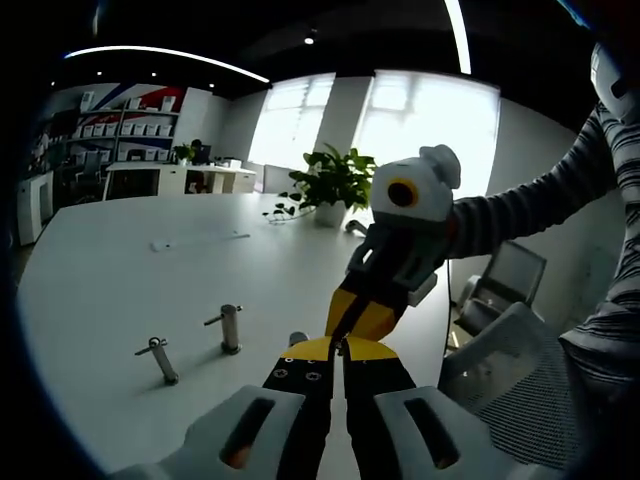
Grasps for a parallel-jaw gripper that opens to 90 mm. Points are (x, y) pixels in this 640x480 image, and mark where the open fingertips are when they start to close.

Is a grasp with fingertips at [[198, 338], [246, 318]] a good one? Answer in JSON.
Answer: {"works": true}

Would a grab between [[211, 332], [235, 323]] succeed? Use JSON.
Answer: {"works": false, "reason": "too_narrow"}

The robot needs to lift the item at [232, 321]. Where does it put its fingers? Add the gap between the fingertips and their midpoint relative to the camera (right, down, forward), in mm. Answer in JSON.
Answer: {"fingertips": [[211, 316], [252, 337]], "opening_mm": 61, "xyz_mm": [-122, 98, 216]}

